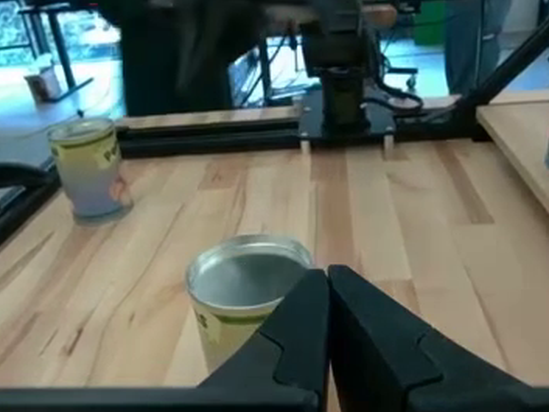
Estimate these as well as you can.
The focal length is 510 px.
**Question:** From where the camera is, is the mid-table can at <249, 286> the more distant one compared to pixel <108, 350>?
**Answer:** no

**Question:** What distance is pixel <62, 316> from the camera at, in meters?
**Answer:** 0.402 meters

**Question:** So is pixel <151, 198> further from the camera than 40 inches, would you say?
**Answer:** no

